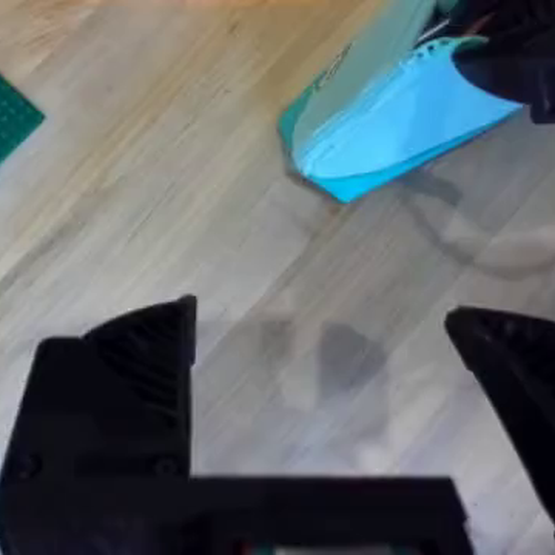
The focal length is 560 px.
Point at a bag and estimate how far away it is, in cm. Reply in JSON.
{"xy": [404, 125], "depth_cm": 34.3}
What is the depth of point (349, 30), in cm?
41.5
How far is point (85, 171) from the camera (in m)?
0.394
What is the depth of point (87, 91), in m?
0.403
